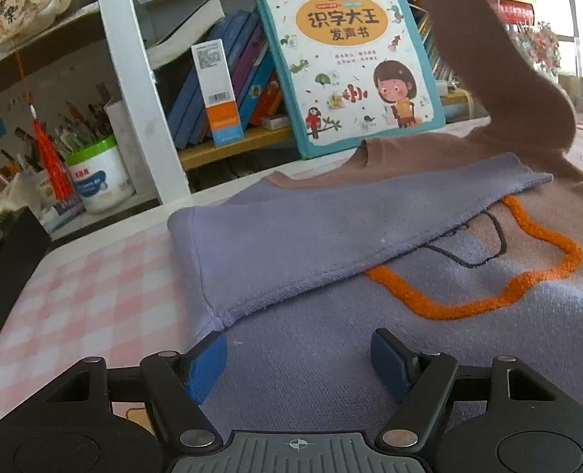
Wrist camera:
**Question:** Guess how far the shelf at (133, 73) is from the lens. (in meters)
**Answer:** 0.350m.

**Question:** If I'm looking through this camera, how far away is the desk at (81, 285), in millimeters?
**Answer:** 291mm.

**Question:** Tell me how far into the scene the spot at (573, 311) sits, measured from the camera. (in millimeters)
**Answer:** 117mm.

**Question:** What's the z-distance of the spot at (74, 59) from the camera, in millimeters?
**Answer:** 531mm.

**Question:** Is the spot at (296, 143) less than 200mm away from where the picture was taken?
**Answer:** No.

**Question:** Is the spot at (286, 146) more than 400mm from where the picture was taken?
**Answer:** Yes.

